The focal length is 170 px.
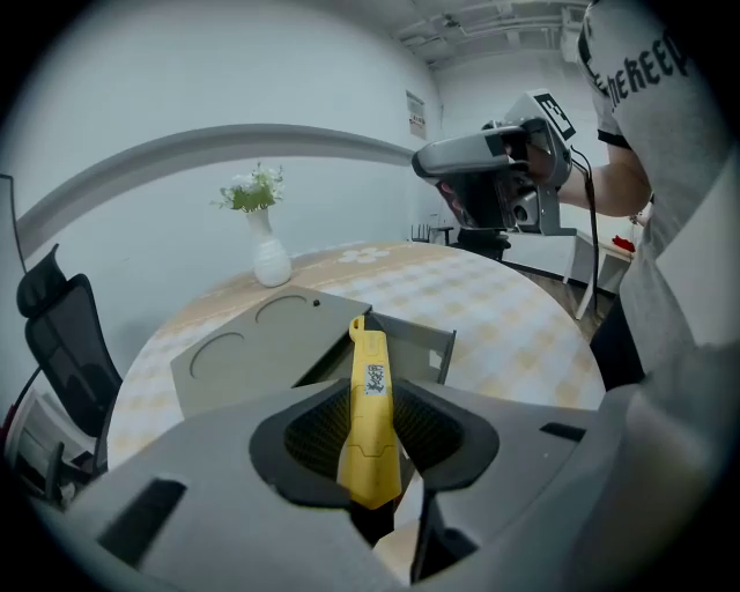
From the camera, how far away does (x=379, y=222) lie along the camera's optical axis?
173.1 cm

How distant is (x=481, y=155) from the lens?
0.331 feet

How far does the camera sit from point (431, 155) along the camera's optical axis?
0.115 meters

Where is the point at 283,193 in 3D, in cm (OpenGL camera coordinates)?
(-57.0, 67.2, -100.9)

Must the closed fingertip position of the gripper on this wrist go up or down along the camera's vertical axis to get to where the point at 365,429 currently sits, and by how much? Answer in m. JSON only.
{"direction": "down", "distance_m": 0.032}

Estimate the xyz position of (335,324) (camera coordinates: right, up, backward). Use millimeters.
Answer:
(-40, -37, -208)

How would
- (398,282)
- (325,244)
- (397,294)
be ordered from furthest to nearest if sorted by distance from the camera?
(325,244) > (398,282) > (397,294)

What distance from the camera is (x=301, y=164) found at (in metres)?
1.012

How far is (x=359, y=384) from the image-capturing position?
0.370 ft

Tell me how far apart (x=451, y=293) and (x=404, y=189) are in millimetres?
1949

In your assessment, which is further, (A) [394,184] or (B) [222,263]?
(A) [394,184]

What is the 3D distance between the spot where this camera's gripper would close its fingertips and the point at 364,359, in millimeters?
22

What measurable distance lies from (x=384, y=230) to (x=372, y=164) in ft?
2.211

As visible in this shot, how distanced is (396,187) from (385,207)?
281mm

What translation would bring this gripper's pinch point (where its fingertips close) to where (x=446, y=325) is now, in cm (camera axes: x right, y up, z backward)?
(10.8, 0.6, -13.5)

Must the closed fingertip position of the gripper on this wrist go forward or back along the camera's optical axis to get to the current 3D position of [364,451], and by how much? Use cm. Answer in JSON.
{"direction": "back", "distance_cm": 2.9}

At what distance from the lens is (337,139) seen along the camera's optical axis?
111.0 cm

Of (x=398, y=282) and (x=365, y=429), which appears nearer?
(x=365, y=429)

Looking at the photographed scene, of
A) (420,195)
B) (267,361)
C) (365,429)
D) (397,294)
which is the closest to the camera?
(365,429)

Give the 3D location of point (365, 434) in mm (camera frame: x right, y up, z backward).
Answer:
(-2, -87, -91)

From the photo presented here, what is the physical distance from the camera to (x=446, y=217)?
264.7 centimetres

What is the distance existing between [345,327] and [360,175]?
1611mm

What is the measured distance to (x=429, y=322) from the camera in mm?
258

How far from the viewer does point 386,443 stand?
3.34 inches

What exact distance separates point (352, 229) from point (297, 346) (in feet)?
4.858

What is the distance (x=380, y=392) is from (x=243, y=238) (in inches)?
46.96

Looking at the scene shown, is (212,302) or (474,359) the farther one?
(212,302)
